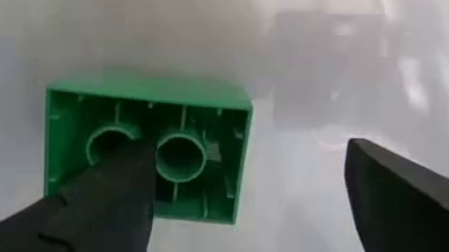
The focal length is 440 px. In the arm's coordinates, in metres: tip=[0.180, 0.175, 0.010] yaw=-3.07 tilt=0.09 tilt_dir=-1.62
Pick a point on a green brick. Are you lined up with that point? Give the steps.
Green brick: pixel (181, 157)
Where the gripper would land: (248, 135)
Error right in the image ≈ -0.018 m
Error up in the image ≈ 0.001 m
Image right, in the arm's axes = (cos(yaw), sin(yaw)) = (cos(-3.07), sin(-3.07)) = (-0.997, -0.072)
Image up, in the arm's axes = (-sin(yaw), cos(yaw)) = (0.072, -0.997)
Move = error right × image right + error up × image up = -0.018 × (-0.997, -0.072) + 0.001 × (0.072, -0.997) = (0.018, 0.000) m
Goal = tip + move = (0.180, 0.175) + (0.018, 0.000) = (0.198, 0.175) m
Distance to move = √(0.018² + 0.000²) = 0.018 m
Lined up (within 0.02 m)? 0.018 < 0.02, so yes
